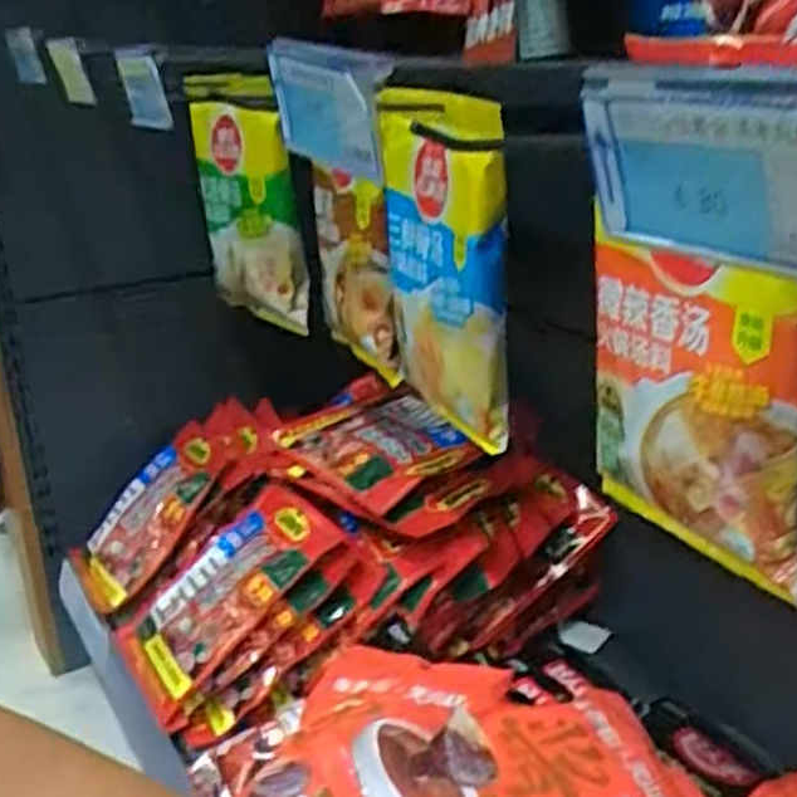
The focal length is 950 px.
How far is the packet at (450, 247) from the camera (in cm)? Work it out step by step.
Edges: (443, 91), (466, 436)
Actual span ~ 25.0 cm
Span in the image = sqrt((466 - 443)**2 + (436 - 91)**2) = 346 px
Depth = focal length * actual span / span in the image = 950 * 25.0 / 346 = 68.6 cm
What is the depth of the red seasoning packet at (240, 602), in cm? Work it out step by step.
Edges: (307, 499), (142, 690)
Actual span ~ 23.2 cm
Span in the image = sqrt((307 - 142)**2 + (690 - 499)**2) = 252 px
Depth = focal length * actual span / span in the image = 950 * 23.2 / 252 = 87.5 cm
